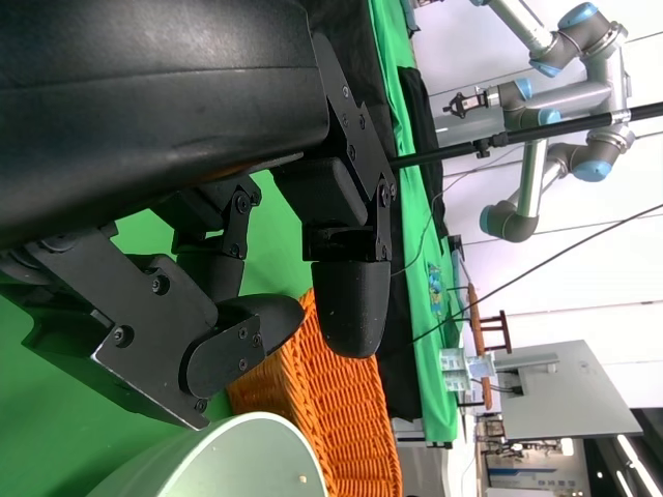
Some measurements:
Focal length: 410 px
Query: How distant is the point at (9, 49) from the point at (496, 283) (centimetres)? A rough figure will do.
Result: 217 cm
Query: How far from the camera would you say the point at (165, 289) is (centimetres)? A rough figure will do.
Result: 8 cm
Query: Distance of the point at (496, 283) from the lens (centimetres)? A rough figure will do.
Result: 204 cm
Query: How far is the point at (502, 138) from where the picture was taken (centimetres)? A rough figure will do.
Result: 75 cm
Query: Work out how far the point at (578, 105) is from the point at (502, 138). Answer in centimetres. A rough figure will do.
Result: 95 cm
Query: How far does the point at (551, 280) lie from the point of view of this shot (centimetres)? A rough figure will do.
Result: 188 cm
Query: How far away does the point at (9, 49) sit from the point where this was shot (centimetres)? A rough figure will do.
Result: 4 cm
